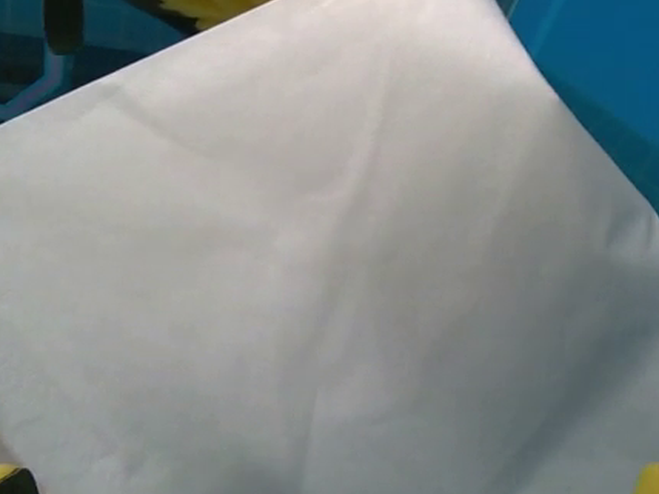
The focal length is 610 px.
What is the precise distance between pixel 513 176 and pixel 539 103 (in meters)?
0.01

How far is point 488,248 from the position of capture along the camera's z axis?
4.42 inches

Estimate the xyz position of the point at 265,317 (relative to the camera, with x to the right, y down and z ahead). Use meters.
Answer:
(-0.012, 0.013, 0.113)

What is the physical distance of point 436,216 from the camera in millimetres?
111

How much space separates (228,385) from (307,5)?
0.231 feet

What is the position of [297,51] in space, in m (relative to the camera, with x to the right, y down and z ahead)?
(-0.006, -0.035, 0.108)

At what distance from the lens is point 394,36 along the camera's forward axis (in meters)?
0.11

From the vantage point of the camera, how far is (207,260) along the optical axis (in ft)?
0.37

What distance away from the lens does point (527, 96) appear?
0.11m

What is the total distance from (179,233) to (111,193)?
0.01 m

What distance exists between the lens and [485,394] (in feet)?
0.38

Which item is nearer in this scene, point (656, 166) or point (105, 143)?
point (105, 143)

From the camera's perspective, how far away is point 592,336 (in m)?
0.12

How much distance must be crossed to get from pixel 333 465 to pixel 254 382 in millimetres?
21

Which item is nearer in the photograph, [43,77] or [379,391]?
[379,391]

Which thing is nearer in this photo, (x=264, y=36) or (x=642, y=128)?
(x=264, y=36)

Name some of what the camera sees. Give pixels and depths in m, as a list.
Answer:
- napkin [319, 280]: 0.113 m

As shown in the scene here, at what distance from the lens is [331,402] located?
0.11m
